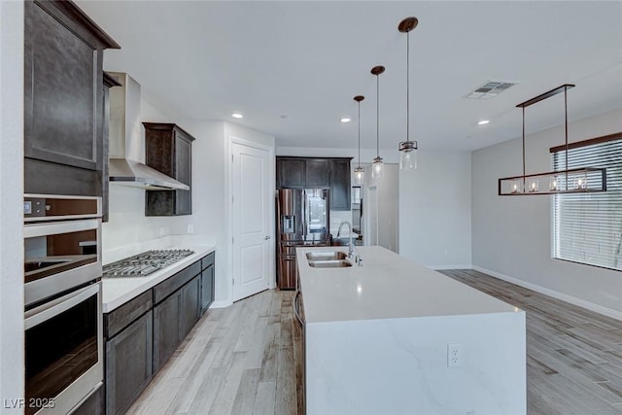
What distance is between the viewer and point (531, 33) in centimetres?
181

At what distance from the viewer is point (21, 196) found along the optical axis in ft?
2.18

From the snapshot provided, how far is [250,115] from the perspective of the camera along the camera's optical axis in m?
3.49

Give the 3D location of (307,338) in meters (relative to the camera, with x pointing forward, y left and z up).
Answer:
(1.28, 0.02, -0.65)

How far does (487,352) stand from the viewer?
1.40 metres

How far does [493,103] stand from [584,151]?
6.34 ft

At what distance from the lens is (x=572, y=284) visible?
12.6 feet

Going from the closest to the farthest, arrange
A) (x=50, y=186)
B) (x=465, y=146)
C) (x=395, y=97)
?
(x=50, y=186) < (x=395, y=97) < (x=465, y=146)

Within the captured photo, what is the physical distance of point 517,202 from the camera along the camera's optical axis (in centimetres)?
476

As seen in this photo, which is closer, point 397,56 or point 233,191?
point 397,56

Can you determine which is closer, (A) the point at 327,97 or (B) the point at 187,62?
(B) the point at 187,62

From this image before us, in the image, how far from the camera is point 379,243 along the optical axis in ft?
23.5

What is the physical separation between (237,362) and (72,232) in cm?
183

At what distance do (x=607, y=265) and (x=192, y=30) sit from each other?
5.47m

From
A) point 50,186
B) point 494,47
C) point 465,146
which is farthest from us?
point 465,146

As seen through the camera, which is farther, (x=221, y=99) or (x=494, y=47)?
(x=221, y=99)

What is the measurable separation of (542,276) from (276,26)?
537cm

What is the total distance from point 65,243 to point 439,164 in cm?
629

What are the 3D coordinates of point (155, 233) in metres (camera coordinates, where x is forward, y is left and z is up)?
(3.28, 1.97, -0.33)

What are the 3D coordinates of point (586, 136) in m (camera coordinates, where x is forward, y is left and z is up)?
(3.66, -3.92, 1.01)

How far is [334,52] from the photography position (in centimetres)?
204

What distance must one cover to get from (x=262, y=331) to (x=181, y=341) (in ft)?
2.81

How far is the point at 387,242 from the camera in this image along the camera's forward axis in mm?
6785
